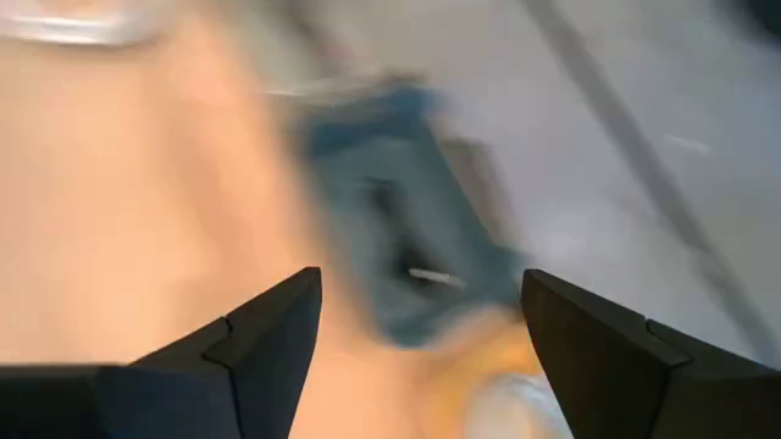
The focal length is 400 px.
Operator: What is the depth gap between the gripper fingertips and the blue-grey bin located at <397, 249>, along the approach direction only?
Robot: 0.251 m
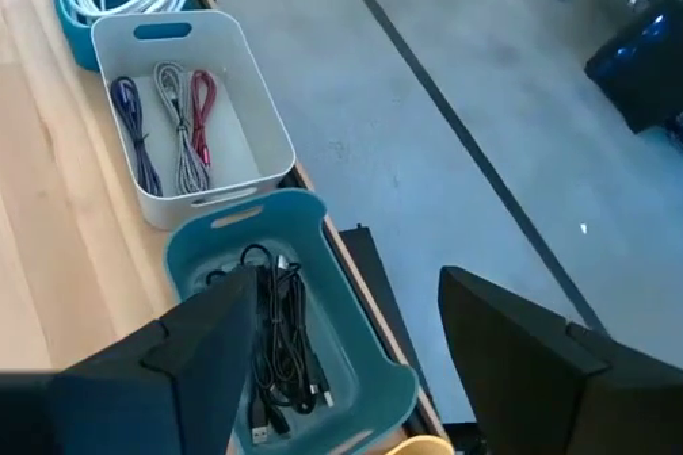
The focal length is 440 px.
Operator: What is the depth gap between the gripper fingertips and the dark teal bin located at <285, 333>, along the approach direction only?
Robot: 0.227 m
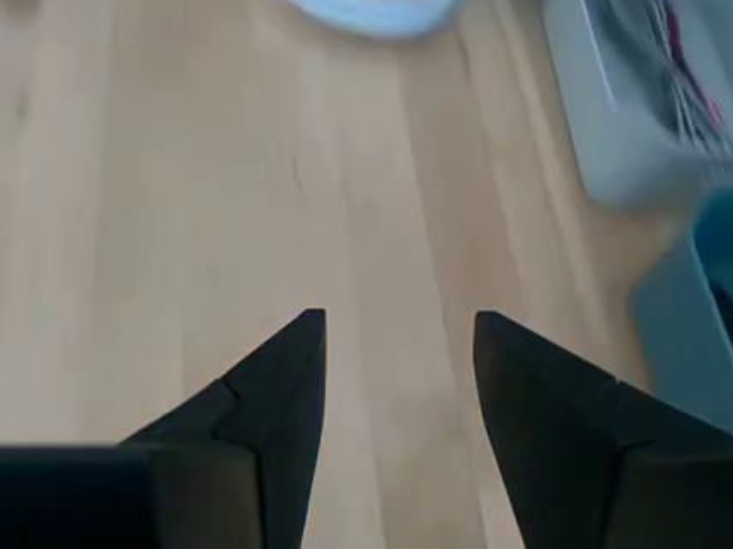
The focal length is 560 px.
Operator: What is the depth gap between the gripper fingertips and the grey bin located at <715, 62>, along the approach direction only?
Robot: 0.318 m
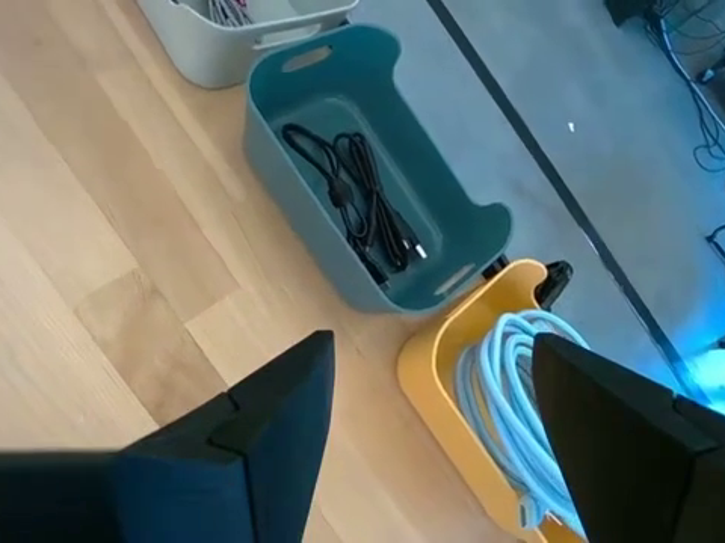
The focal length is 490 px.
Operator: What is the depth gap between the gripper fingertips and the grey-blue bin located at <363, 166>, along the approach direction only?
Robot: 0.319 m
